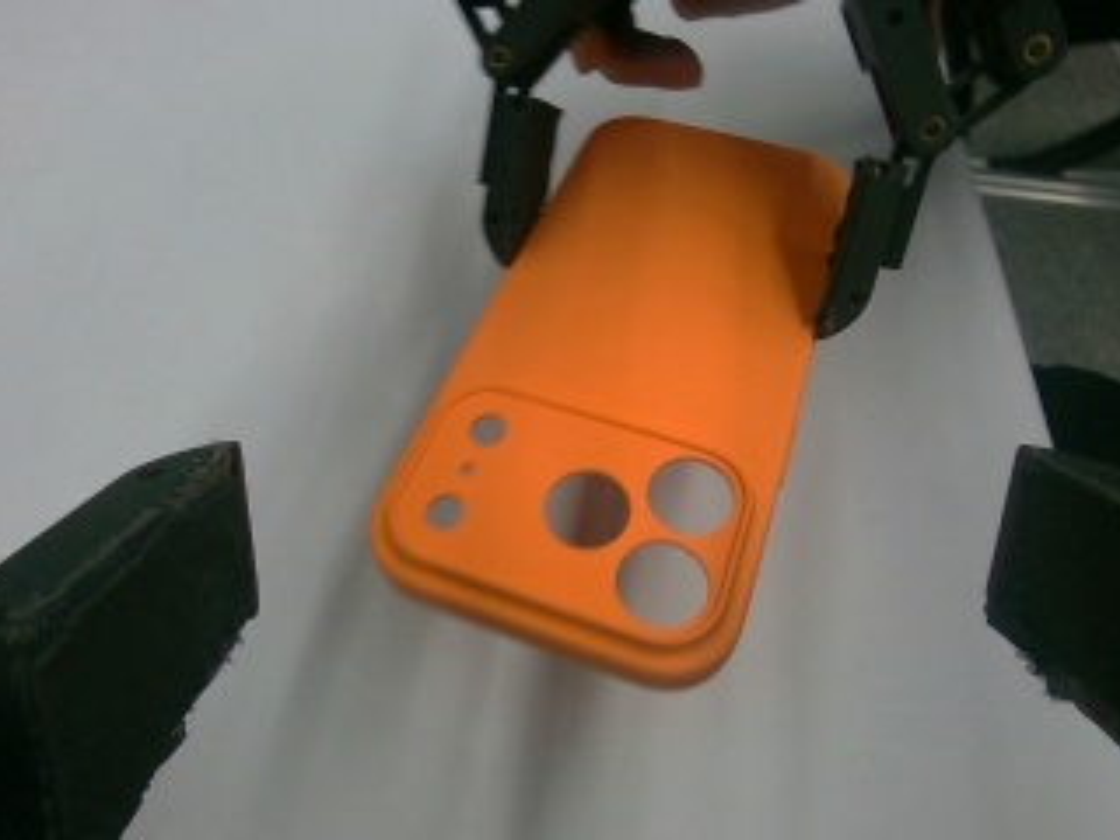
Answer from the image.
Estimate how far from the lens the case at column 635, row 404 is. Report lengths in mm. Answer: 163 millimeters
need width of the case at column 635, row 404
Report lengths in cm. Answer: 7.4 centimeters
